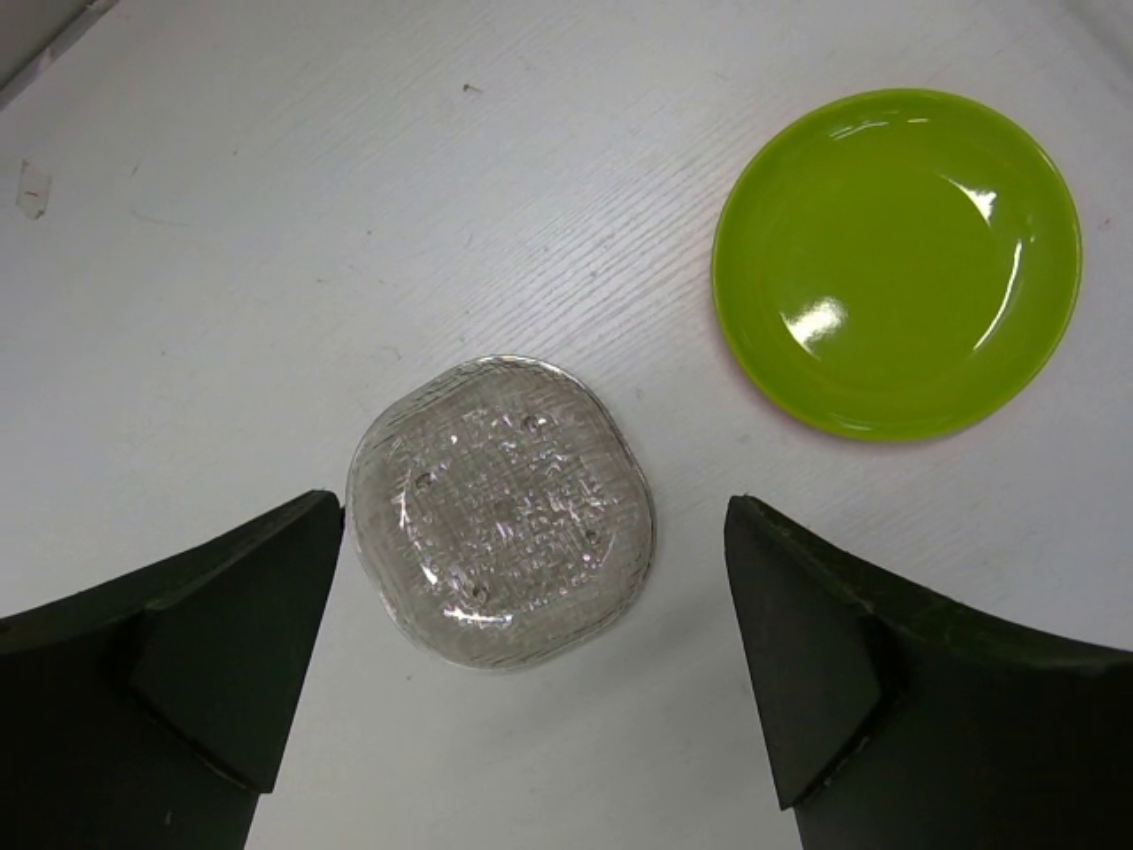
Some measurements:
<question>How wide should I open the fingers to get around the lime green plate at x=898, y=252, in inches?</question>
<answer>about 6.0 inches</answer>
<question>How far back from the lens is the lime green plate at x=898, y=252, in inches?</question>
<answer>about 12.2 inches</answer>
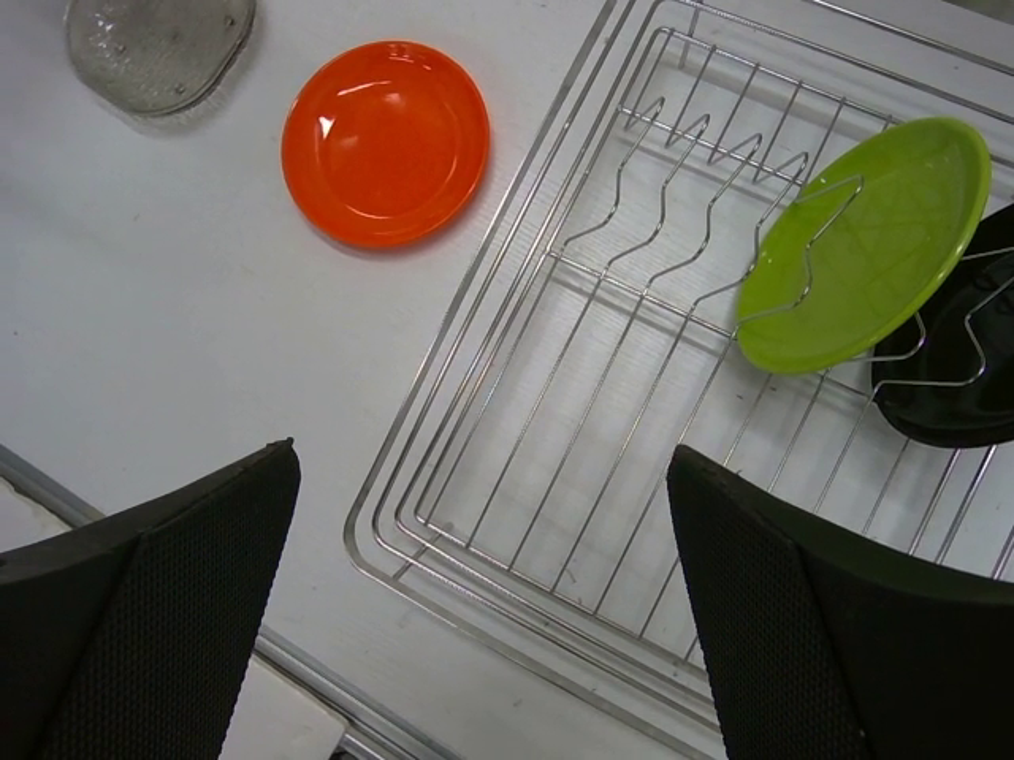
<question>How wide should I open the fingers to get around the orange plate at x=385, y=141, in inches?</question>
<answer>about 6.0 inches</answer>
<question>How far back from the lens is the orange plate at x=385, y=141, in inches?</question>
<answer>about 17.6 inches</answer>
